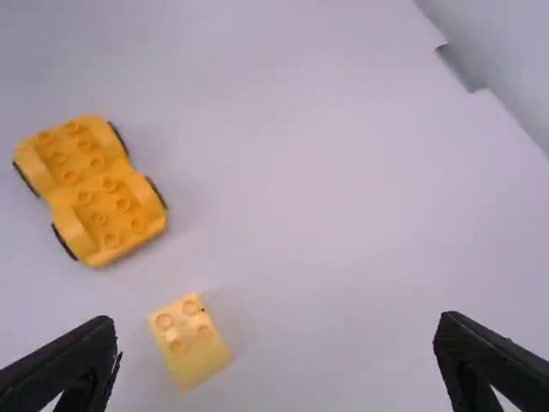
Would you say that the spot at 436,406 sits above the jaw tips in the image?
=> Nope.
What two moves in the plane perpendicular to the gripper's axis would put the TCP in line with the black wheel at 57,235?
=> Left: 128 mm / down: 25 mm.
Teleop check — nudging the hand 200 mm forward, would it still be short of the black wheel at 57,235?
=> Nope.
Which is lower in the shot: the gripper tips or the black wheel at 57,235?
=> The gripper tips.
